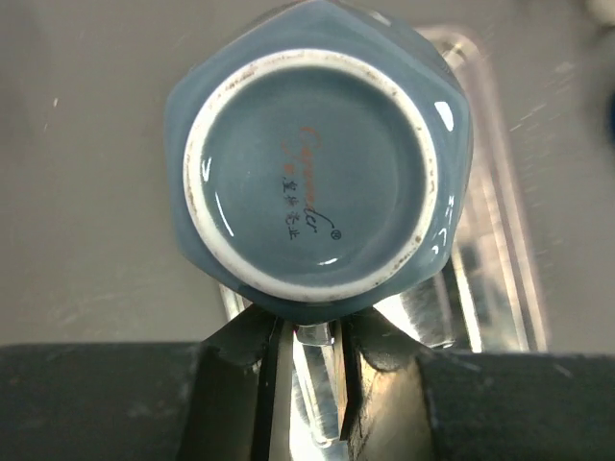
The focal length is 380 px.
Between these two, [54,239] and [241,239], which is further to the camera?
[54,239]

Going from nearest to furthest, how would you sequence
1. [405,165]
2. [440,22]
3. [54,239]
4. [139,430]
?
[139,430], [405,165], [54,239], [440,22]

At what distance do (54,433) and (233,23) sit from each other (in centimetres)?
31.2

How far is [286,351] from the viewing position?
0.288 feet

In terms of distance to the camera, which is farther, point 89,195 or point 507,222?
point 507,222

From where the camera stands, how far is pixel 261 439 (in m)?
0.066

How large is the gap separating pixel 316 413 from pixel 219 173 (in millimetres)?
268

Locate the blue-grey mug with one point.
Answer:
(312, 174)

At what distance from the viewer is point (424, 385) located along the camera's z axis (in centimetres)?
3.2

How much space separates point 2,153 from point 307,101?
27.5cm

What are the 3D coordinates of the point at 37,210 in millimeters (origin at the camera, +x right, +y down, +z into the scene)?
(-187, -14, 253)

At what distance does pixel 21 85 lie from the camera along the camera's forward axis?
253 millimetres

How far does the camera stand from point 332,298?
7.6 cm

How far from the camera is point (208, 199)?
0.074 meters

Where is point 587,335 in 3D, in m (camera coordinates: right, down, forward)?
(0.260, 0.099, 0.350)

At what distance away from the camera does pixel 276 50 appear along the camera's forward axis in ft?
0.227

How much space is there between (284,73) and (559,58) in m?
0.393

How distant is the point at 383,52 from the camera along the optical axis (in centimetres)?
7.3
